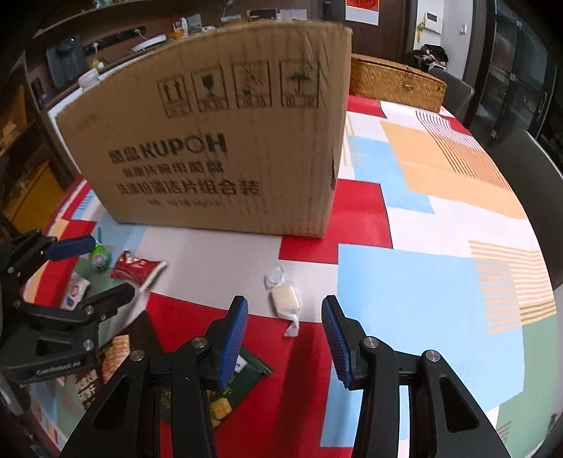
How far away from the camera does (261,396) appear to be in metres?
0.113

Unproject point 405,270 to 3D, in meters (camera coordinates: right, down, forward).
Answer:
(0.099, 0.023, 0.158)

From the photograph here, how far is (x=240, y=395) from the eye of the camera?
4.19 inches

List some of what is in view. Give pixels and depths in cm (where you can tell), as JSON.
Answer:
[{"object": "red snack packet", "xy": [137, 268], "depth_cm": 15.1}, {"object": "white wrapped candy", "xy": [283, 298], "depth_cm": 14.8}, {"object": "tall cardboard box", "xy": [218, 141], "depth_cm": 10.6}, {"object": "green round candy", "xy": [100, 259], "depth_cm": 15.8}, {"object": "cracker packet", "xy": [116, 352], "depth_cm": 11.1}, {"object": "dark chair", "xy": [528, 159]}]

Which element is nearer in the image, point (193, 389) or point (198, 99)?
point (193, 389)

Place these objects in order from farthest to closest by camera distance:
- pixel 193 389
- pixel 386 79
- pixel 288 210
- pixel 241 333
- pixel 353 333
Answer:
pixel 386 79 → pixel 288 210 → pixel 241 333 → pixel 353 333 → pixel 193 389

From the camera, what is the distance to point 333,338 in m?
0.092

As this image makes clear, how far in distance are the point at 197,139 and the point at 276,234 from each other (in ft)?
0.333

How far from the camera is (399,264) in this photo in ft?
0.529

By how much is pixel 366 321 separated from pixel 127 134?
8.13 inches

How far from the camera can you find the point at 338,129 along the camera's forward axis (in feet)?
0.312

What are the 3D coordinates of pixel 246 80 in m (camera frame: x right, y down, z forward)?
(-0.017, -0.072, 0.076)

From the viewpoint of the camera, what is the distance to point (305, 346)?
0.434 feet

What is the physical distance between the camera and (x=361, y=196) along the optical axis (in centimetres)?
20.4

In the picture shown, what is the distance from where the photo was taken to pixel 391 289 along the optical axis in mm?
150

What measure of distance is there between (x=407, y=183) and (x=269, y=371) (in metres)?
0.235

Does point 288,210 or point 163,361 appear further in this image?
point 288,210

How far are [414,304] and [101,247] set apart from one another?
0.955 feet
